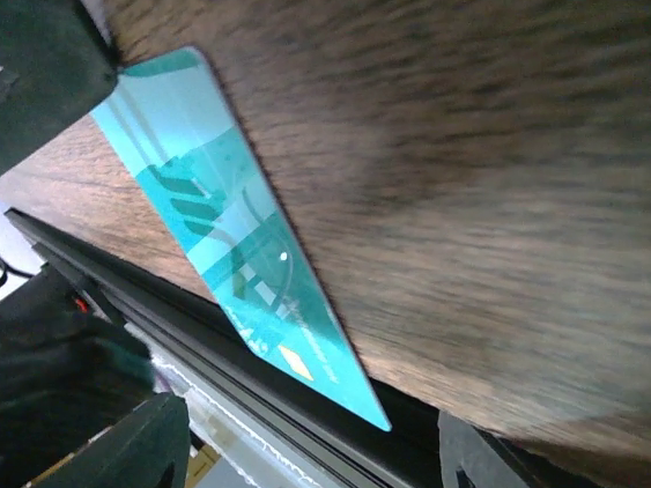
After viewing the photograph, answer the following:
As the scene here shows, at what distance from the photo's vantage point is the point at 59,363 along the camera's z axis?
0.123ft

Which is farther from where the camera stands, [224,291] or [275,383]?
[275,383]

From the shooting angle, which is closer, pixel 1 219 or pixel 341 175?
pixel 341 175

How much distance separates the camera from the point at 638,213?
0.033 meters

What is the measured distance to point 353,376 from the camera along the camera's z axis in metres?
0.093

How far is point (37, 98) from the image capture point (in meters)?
0.070

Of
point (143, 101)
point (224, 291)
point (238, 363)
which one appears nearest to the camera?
point (143, 101)

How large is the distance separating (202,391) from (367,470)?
0.175 meters

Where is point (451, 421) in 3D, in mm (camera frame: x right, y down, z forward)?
(24, 34, 87)

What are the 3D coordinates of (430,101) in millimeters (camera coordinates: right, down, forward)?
(9, -12, 39)

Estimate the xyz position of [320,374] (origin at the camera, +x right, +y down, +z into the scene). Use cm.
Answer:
(-0.1, 3.1, 10.7)

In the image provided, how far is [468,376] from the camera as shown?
0.211 feet

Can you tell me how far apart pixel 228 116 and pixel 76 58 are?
28mm

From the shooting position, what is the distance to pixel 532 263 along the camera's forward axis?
4.3 centimetres

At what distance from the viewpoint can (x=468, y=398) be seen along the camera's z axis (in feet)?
0.224

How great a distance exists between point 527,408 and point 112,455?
58 millimetres

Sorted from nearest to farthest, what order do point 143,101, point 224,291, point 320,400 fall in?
point 143,101, point 224,291, point 320,400

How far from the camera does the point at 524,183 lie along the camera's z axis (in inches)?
1.49

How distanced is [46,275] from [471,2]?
0.445 m

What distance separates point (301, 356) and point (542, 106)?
0.283ft

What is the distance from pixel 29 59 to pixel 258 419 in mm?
183

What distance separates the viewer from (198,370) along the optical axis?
9.65 inches
